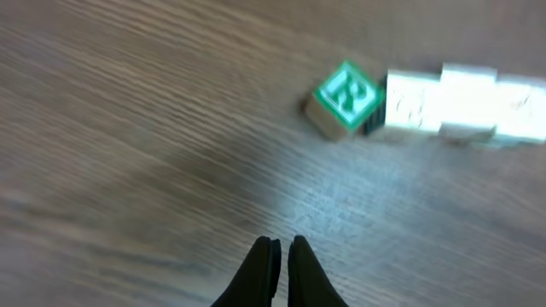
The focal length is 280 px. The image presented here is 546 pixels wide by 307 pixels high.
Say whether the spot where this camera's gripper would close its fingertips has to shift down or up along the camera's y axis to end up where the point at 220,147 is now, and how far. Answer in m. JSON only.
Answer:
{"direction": "up", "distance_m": 0.038}

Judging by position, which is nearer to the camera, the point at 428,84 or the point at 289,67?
the point at 428,84

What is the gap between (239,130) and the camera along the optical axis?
6.86 inches

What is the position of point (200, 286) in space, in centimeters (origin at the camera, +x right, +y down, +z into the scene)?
(-4.2, 7.6, 15.9)

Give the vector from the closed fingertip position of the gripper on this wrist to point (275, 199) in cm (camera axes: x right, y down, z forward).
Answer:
(0.2, -0.6, 7.3)

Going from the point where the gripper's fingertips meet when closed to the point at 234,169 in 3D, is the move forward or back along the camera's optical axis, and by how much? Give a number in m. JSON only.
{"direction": "forward", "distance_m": 0.075}

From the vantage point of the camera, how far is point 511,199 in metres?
0.172

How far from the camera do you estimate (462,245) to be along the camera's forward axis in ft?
0.547

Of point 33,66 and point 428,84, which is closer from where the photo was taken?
point 428,84

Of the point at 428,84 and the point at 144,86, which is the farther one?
the point at 144,86

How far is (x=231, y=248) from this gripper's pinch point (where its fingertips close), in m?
0.075

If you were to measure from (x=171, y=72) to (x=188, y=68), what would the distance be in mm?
12

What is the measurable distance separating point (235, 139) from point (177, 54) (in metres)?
0.069

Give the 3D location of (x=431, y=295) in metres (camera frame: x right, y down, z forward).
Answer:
(0.093, 0.083, 0.162)

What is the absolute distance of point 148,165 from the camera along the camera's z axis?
169 mm

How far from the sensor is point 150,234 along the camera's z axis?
0.163m

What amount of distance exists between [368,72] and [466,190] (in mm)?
97

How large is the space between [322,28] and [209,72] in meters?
0.082

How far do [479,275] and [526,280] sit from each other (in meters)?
0.029

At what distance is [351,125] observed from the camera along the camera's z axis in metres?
0.145

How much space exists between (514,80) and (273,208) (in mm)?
184

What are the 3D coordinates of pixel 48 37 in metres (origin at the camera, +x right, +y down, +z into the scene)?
(-0.149, -0.077, 0.181)

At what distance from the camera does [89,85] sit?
0.176 metres

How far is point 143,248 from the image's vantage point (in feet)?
0.530

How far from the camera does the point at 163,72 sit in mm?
179
